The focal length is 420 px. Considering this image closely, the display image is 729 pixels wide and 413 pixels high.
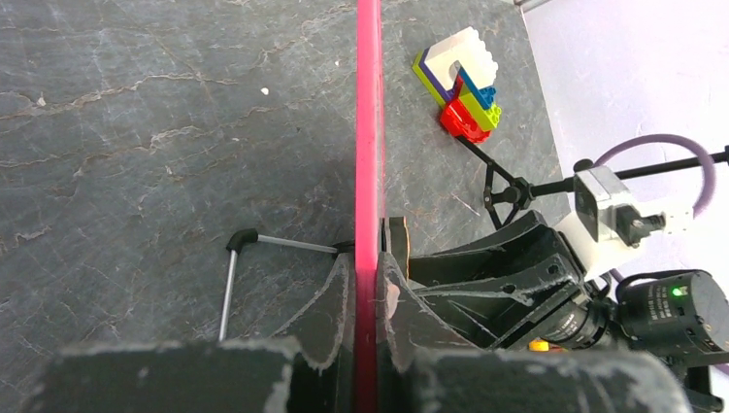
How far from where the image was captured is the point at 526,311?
0.297 metres

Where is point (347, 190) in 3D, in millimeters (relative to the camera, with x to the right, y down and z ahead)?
(-16, -15, 411)

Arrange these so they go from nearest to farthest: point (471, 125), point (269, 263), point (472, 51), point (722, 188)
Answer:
point (269, 263), point (472, 51), point (471, 125), point (722, 188)

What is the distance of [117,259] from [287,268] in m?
0.126

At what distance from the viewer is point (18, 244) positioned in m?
0.233

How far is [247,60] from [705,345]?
40.9 centimetres

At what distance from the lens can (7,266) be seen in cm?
22.8

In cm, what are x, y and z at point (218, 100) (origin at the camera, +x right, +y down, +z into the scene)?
(-11.4, -8.3, 32.9)

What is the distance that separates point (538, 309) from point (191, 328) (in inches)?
9.51

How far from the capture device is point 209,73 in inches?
12.86

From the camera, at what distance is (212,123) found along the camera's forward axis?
1.056 feet

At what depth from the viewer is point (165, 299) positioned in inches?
11.05

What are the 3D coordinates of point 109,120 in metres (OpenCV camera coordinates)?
(-0.166, -0.055, 0.273)

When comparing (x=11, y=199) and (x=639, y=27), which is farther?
(x=639, y=27)

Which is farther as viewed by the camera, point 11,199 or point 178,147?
point 178,147

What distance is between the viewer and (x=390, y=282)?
11.3 centimetres

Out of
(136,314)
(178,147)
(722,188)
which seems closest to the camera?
(136,314)

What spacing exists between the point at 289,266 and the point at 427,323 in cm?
27.7

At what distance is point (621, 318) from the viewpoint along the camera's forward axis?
327 mm

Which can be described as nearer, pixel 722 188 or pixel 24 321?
pixel 24 321

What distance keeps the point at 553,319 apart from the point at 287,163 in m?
0.245

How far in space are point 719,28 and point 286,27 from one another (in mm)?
696

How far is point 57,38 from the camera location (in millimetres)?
260
